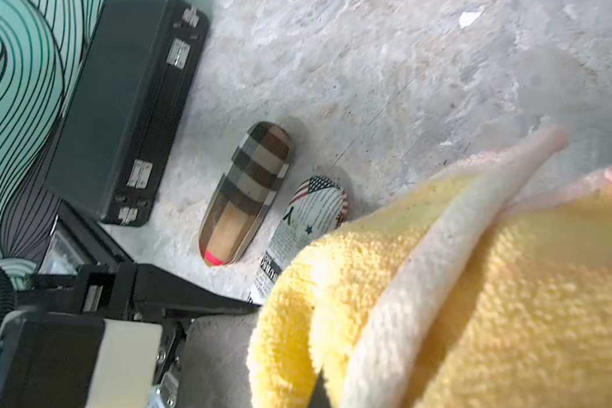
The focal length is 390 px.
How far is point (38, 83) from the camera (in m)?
0.628
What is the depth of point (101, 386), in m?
0.143
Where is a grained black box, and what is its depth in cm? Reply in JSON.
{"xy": [118, 129], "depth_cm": 52.4}
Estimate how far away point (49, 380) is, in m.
0.132
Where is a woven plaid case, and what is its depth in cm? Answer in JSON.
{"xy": [243, 199], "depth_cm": 42.0}
